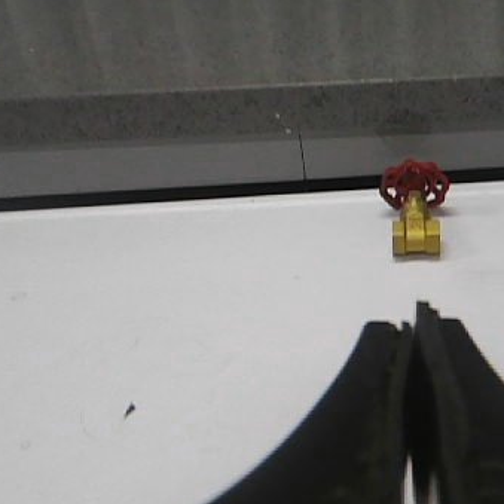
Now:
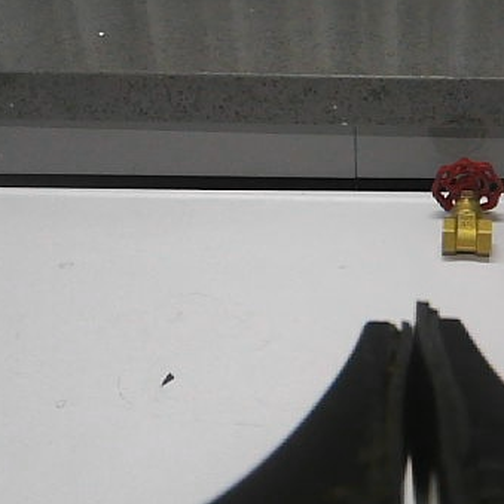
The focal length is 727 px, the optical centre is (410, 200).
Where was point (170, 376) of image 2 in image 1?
[132, 407]
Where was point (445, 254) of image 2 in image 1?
[396, 256]
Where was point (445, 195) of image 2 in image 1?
[392, 194]
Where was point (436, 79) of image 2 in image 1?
[376, 81]
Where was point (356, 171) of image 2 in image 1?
[302, 174]
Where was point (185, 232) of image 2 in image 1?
[137, 252]
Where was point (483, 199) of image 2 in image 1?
[430, 196]
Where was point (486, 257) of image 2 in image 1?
[436, 256]
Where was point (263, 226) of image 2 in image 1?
[216, 239]
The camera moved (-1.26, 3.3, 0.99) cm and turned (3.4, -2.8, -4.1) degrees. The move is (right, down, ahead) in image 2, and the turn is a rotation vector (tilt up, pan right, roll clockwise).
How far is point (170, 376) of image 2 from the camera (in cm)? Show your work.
Same point in image 1: (132, 407)
Lens distortion: small
With the camera's turn undone = (132, 407) rotated by (-3.4, 2.8, 4.1) degrees = (152, 431)
Disparity in y = 431 - 376 = 55 px
Pixels from centre = 431 - 200 = 231 px
Depth = (focal length * move down - pixels from centre * move ahead) / disparity = (727 * 3.3 - 231 * 0.99) / 55 = (2399.1 - 228.69) / 55 = 2170.41 / 55 = 39.5 cm
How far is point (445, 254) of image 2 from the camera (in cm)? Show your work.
Same point in image 1: (396, 256)
Lens distortion: small
With the camera's turn undone = (396, 256) rotated by (-3.4, 2.8, 4.1) degrees = (426, 300)
Disparity in y = 300 - 254 = 46 px
Pixels from centre = 300 - 200 = 100 px
Depth = (focal length * move down - pixels from centre * move ahead) / disparity = (727 * 3.3 - 100 * 0.99) / 46 = (2399.1 - 99) / 46 = 2300.1 / 46 = 50.0 cm
